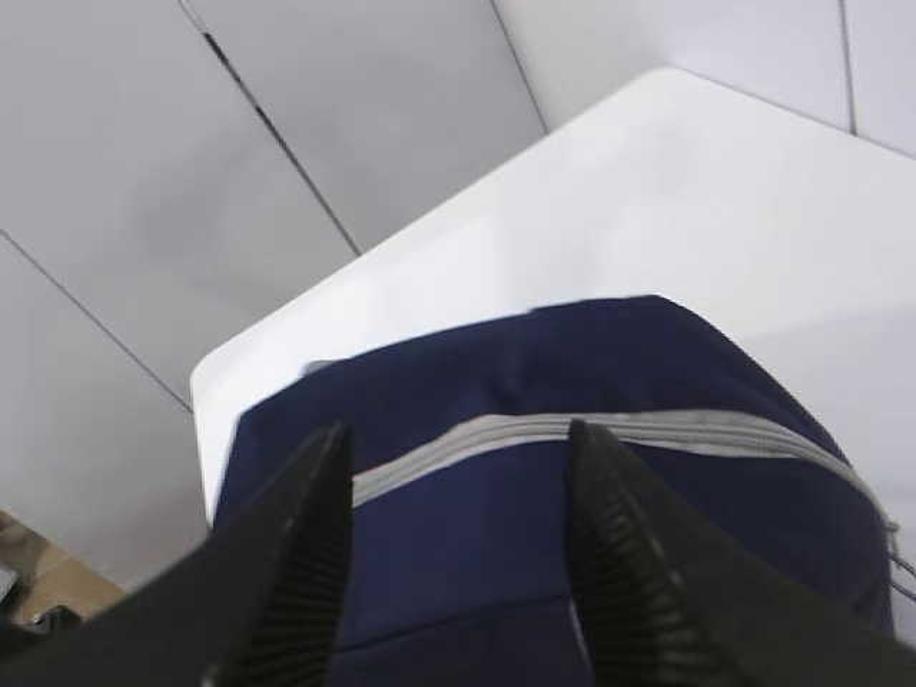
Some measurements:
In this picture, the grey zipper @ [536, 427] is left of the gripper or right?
right
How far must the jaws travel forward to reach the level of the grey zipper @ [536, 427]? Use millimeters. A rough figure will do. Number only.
87
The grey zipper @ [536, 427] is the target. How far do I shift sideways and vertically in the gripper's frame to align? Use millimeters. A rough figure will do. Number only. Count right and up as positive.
[27, -50]
